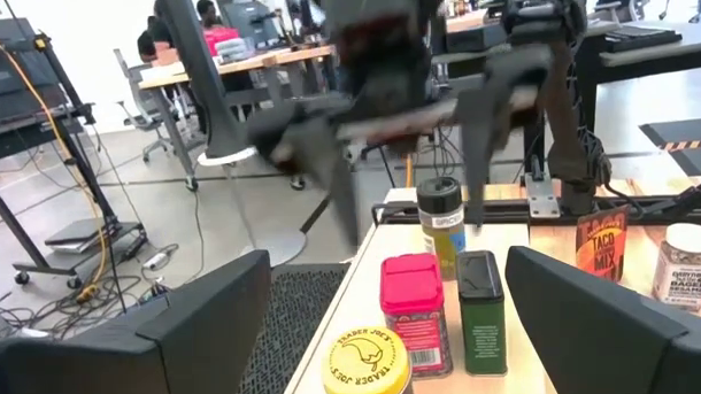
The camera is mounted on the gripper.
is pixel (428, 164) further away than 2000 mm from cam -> Yes
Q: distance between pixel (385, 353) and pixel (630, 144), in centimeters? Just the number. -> 302.2
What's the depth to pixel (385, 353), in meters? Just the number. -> 0.202
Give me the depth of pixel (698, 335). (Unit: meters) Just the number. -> 0.057
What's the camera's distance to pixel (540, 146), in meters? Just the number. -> 0.837
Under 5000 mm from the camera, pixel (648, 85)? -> Yes
